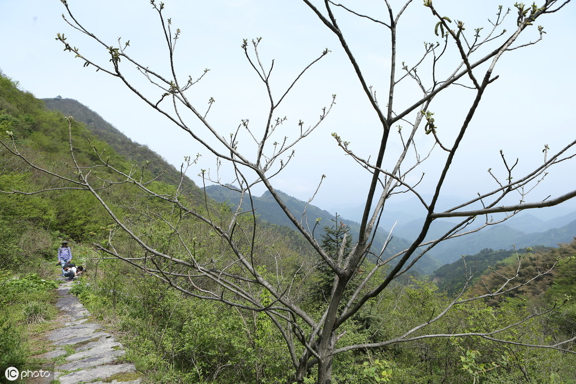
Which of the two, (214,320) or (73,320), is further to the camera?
(214,320)

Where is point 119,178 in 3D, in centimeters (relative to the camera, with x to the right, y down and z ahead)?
(-1653, -134, 2702)

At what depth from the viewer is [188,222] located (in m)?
13.7

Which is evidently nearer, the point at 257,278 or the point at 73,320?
the point at 257,278

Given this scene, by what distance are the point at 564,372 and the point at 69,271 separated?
1509 cm

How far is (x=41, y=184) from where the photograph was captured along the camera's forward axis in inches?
569

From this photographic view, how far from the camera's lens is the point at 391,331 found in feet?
44.0

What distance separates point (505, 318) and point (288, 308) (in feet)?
42.0

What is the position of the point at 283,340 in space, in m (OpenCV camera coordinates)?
(-0.11, 3.74, 6.91)

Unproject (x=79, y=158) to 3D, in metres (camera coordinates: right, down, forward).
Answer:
(-19.03, -3.09, 25.09)

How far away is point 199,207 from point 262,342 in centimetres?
1138

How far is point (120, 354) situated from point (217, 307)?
4.03 m

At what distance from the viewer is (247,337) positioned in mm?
6707

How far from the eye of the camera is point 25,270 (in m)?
8.23

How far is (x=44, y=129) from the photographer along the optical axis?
84.3 ft

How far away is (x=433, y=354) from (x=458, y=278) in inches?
2590

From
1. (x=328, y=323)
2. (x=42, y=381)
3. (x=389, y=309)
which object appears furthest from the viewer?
(x=389, y=309)

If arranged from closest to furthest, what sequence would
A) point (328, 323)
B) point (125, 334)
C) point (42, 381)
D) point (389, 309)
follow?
point (328, 323) < point (42, 381) < point (125, 334) < point (389, 309)

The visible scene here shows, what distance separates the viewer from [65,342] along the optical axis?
4699mm

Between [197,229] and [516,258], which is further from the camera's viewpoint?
[197,229]

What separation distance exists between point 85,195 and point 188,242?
8772 millimetres

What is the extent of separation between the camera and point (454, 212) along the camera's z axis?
1.02 metres

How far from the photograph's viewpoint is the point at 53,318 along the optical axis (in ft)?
19.2
